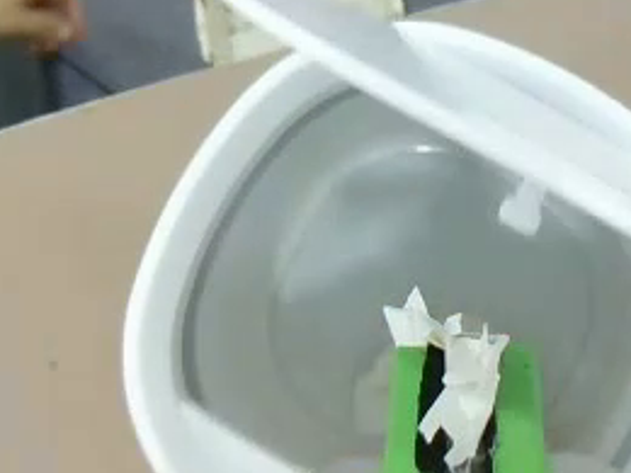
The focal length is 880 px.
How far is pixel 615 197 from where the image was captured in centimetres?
9.0

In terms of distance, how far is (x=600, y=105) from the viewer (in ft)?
0.609

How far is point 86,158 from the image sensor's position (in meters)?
0.346

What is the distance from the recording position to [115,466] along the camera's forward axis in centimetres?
33.9

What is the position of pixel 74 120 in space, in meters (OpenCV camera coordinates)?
(-0.099, -0.045, 0.348)

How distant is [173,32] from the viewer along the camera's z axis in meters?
1.259

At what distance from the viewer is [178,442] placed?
20.0 cm

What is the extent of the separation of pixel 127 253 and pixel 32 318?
0.162 feet

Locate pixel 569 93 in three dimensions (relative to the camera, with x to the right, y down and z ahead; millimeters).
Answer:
(56, -32, 188)

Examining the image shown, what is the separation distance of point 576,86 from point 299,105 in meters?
0.063

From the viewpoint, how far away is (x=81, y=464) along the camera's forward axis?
0.341 meters

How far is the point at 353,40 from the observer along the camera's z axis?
4.34 inches

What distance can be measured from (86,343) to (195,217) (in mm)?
162

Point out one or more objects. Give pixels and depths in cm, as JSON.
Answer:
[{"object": "white swing-lid bin", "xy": [205, 263], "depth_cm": 21.6}]
